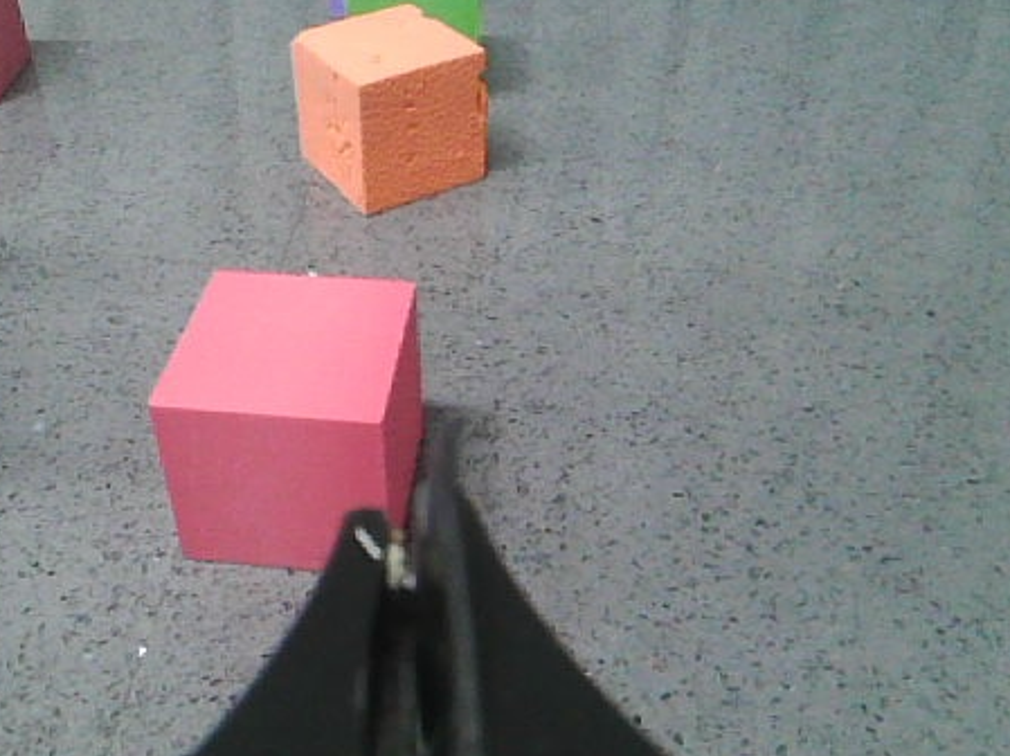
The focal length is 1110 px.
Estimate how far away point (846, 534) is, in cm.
31.5
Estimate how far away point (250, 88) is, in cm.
56.6
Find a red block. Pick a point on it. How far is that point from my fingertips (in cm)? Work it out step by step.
Where the fingertips would meet: at (419, 591), depth ≈ 11.7 cm
Red block: at (286, 403), depth ≈ 28.2 cm
Forward = object depth - fingertip depth = 28.2 - 11.7 = 16.5 cm
Right of the fingertips ≈ -2.9 cm
Down from the fingertips ≈ -0.2 cm
Distance = √(forward² + right² + down²) = √(16.5² + (-2.9)² + (-0.2)²) = 16.8 cm
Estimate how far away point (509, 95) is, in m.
0.547
